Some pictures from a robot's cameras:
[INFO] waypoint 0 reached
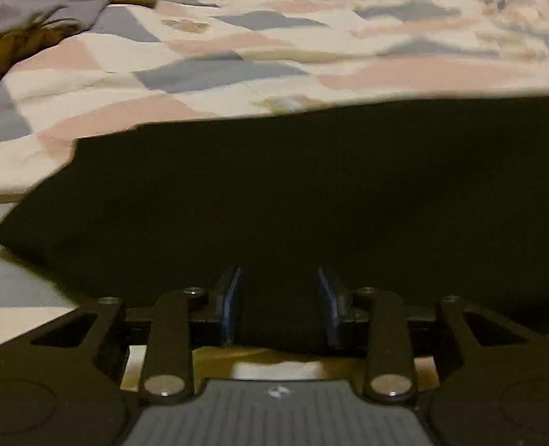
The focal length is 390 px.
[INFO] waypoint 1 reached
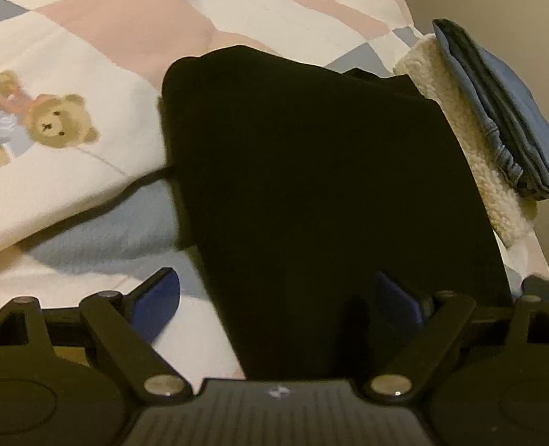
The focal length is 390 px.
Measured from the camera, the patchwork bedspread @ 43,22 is 0.157 meters away.
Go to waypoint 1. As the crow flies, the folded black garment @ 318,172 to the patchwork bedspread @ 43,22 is 0.168 meters.
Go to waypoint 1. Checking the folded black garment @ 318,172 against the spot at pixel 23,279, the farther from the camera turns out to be the folded black garment @ 318,172.
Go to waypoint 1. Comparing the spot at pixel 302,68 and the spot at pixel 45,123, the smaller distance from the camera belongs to the spot at pixel 45,123.
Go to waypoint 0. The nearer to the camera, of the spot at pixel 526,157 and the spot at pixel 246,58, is the spot at pixel 526,157.
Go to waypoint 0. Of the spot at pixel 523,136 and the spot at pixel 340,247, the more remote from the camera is the spot at pixel 523,136.
